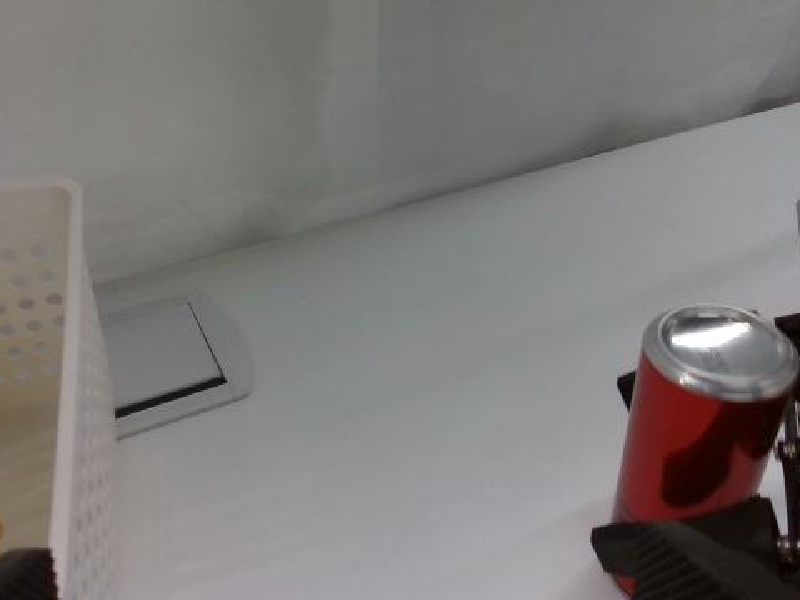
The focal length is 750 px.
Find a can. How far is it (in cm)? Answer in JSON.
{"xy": [697, 424], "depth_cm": 27.6}
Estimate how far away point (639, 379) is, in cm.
30.0
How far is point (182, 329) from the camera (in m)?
0.501
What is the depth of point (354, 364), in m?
0.472
